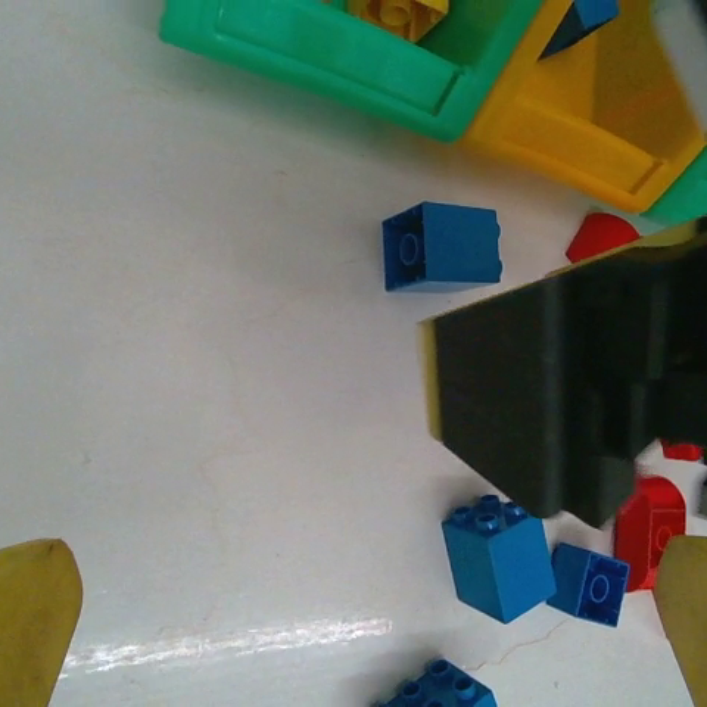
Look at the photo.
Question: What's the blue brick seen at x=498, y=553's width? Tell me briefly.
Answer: Close to 44 mm.

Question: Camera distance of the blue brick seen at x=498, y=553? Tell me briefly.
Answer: The depth is 239 mm.

